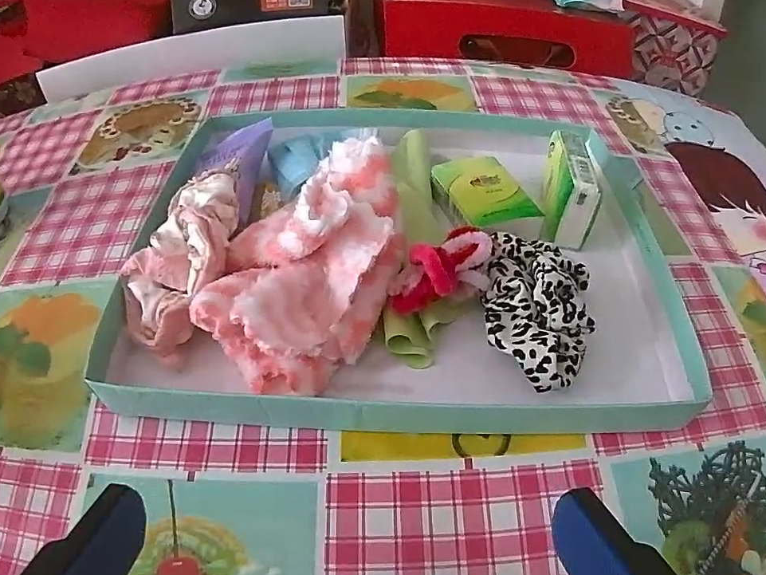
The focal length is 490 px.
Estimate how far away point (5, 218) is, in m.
0.34
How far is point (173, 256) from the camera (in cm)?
22.4
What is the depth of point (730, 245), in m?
0.27
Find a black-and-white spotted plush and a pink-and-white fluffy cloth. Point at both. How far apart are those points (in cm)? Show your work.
Black-and-white spotted plush: pixel (541, 324), depth ≈ 21.1 cm
Pink-and-white fluffy cloth: pixel (297, 305), depth ≈ 20.8 cm
Offset across the image ≈ 11.0 cm
Depth offset = 21.1 - 20.8 = 0.3 cm
Straight-line distance = √(offset across the image² + depth offset²) = √(11.0² + 0.3²) = 11.0 cm
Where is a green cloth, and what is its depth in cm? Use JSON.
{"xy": [408, 334], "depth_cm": 21.9}
